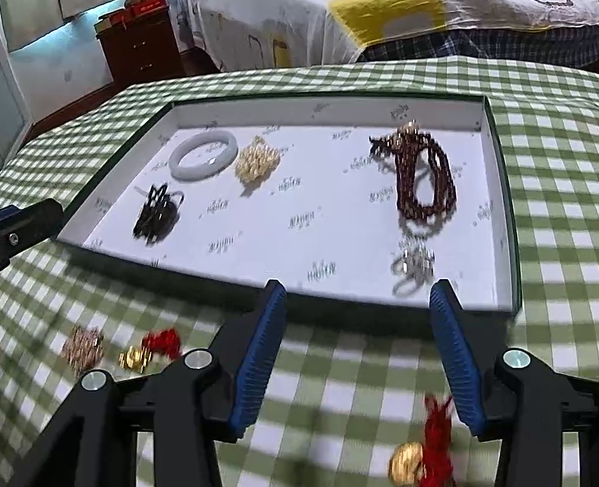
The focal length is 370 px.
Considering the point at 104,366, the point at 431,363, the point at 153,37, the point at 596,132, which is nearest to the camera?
the point at 431,363

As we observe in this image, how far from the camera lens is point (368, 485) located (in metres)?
0.14

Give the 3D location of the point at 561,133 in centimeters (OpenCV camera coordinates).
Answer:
(23.8, -9.6, 26.1)

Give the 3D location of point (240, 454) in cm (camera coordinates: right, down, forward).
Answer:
(-3.3, 10.4, 15.8)

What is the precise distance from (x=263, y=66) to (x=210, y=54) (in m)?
0.88

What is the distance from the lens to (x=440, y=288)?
107 millimetres

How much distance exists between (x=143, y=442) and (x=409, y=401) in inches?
5.63

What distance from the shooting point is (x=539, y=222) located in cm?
21.0

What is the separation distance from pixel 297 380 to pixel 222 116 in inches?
11.26

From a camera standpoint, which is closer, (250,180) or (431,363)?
(431,363)

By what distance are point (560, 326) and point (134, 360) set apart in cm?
24.6

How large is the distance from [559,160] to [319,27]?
0.43 meters

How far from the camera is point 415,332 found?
0.579ft

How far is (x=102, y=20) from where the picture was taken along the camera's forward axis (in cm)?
160.3

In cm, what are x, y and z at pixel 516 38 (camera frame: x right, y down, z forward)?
(46.4, -44.3, 60.4)

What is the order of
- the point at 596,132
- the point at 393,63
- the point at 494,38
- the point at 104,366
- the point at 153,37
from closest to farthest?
the point at 104,366, the point at 596,132, the point at 393,63, the point at 494,38, the point at 153,37

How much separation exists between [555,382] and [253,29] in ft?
3.08

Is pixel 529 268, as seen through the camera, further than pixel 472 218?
No

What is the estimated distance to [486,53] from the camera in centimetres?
59.8

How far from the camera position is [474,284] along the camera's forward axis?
0.19m

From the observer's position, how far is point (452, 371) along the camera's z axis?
8.5 cm

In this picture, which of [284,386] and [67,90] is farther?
[67,90]

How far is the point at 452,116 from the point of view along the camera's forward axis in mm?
286
